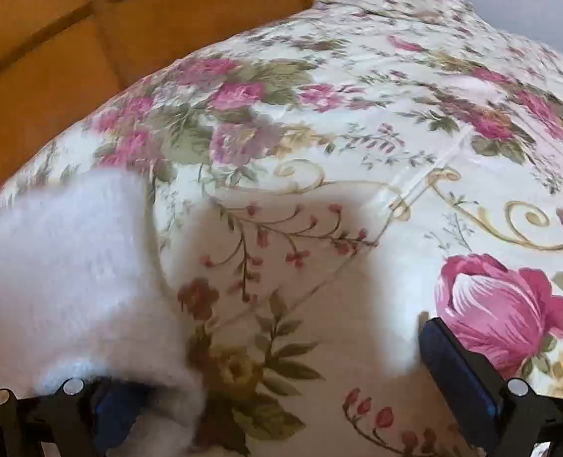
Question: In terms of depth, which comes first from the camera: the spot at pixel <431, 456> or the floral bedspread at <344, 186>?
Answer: spot at pixel <431, 456>

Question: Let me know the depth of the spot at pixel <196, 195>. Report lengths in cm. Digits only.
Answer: 17

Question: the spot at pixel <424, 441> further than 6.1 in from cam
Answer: No

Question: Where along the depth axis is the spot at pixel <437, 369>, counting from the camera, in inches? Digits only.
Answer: 3

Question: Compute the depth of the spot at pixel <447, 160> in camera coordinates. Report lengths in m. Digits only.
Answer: 0.16

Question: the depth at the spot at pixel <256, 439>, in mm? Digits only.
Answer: 81

